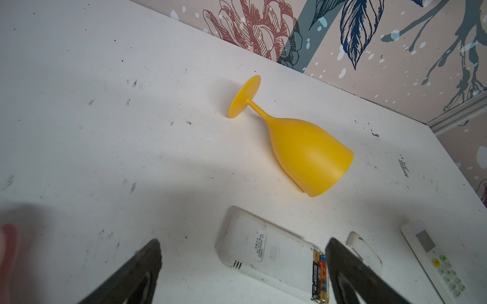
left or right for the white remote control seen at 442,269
Right.
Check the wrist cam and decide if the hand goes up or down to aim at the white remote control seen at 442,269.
Down.
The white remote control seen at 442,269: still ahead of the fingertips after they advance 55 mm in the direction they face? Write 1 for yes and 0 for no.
1
